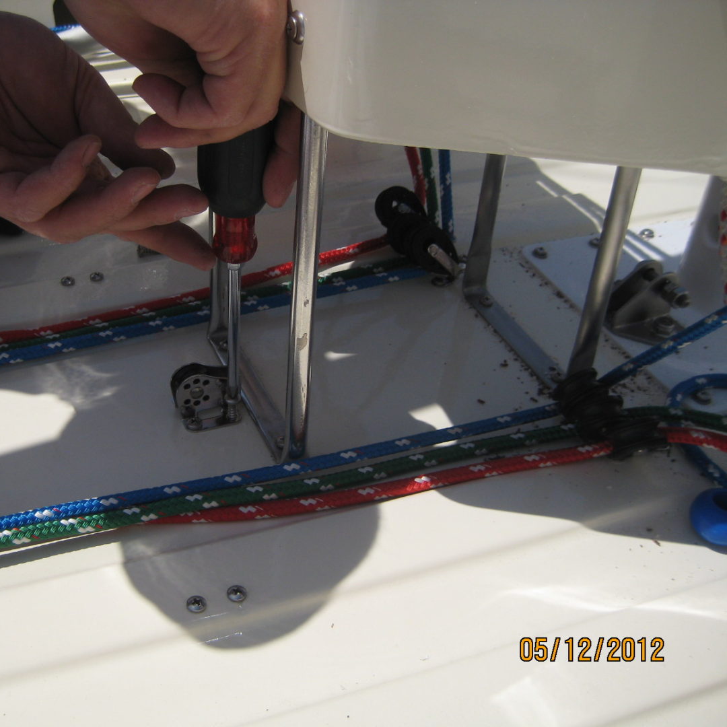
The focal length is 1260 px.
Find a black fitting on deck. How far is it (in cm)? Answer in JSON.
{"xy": [606, 417], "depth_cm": 83.7}
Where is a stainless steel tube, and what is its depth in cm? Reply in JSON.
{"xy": [303, 284], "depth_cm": 76.5}
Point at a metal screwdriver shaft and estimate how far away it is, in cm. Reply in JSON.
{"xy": [233, 227], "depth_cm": 79.1}
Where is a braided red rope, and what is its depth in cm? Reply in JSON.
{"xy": [388, 487], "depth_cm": 82.2}
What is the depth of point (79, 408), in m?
0.893
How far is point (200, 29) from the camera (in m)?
0.644
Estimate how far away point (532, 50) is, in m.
0.629
